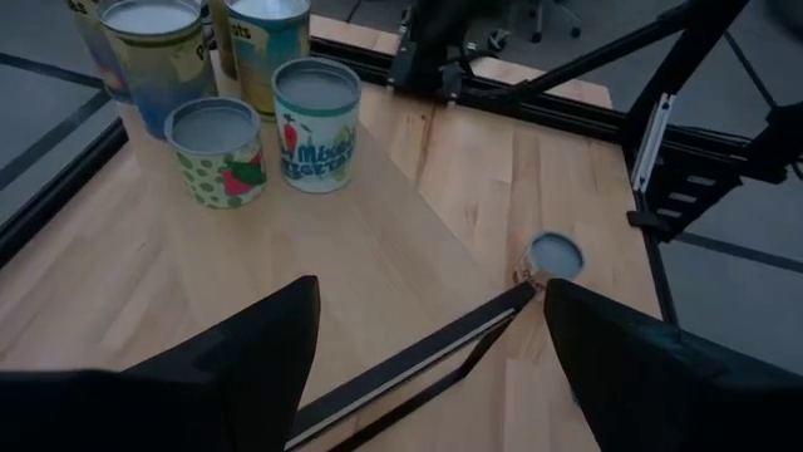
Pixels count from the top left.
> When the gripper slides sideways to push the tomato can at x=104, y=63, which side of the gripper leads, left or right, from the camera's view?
Left
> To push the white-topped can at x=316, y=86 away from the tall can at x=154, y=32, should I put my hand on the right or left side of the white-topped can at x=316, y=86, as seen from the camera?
Left
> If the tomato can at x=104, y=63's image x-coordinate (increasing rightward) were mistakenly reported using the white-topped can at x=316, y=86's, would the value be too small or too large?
Too large
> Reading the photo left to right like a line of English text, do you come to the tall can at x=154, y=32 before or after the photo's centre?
Before
